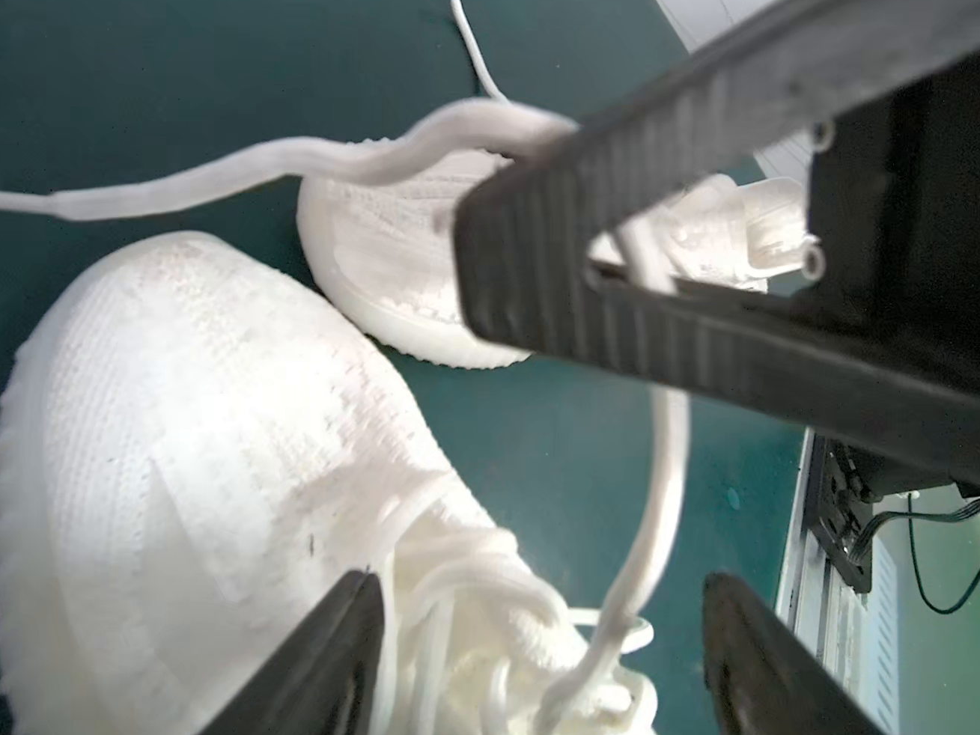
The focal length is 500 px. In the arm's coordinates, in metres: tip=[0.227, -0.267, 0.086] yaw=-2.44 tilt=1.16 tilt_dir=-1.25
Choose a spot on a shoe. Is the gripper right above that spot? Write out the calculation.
Shoe: at (217, 459)
Going straight down, the gripper lands at: (493, 606)
Error right in the picture ≈ -0.055 m
Error up in the picture ≈ 0.024 m
Picture right, in the arm's axes = (cos(yaw), sin(yaw)) = (cos(-2.44), sin(-2.44)) = (-0.764, -0.645)
Picture up, in the arm's axes = (-sin(yaw), cos(yaw)) = (0.645, -0.764)
Move = error right × picture right + error up × picture up = -0.055 × (-0.764, -0.645) + 0.024 × (0.645, -0.764) = (0.058, 0.017) m
New position = tip + move = (0.227, -0.267) + (0.058, 0.017) = (0.285, -0.250) m
Distance to move = √(0.058² + 0.017²) = 0.060 m
Lined up (within 0.02 m)? 0.060 ≥ 0.02, so no
